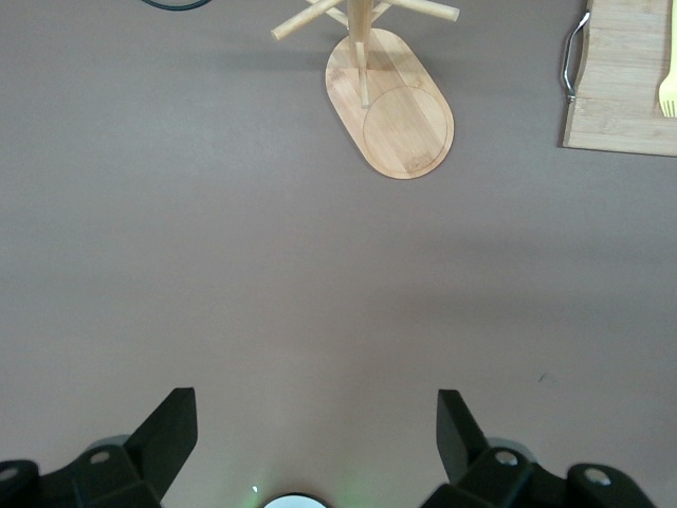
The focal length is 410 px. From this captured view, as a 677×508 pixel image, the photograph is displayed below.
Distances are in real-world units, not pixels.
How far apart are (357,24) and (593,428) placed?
0.70 meters

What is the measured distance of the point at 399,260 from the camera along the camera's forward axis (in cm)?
62.8

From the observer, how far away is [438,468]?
694 millimetres

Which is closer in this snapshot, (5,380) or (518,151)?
(518,151)

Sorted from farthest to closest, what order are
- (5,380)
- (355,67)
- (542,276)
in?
(5,380) > (542,276) > (355,67)

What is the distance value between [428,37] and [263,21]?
0.23 m

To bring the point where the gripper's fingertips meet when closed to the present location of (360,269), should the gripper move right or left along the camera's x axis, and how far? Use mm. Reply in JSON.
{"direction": "right", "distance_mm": 38}

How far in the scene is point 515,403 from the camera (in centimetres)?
66.8

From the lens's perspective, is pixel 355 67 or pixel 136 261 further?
pixel 136 261

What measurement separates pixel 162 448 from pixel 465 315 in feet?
1.89

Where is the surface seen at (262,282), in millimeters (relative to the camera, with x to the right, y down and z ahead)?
(-123, 36, 640)

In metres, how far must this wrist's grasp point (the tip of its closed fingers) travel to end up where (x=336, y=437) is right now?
0.58

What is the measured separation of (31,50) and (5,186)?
0.20 meters

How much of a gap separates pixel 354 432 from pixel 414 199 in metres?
0.40

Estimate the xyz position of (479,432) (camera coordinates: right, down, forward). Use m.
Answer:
(0.040, 0.051, 0.119)

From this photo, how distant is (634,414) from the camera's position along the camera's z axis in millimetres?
666

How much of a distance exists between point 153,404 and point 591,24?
0.87 metres

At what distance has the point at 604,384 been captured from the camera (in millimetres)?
658

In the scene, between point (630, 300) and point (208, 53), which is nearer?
point (208, 53)

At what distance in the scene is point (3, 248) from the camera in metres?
0.64

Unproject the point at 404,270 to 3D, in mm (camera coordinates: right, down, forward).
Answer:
(96, 18, 631)

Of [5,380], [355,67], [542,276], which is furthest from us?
[5,380]

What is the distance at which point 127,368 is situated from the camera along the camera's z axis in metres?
0.67

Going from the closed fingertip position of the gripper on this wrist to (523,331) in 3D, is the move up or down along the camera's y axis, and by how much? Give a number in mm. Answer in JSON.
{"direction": "down", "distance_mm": 53}

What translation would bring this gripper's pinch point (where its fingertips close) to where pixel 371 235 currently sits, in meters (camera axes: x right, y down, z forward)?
(0.056, -0.097, 0.458)

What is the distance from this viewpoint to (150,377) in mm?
675

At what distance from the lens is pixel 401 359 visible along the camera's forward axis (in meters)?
0.66
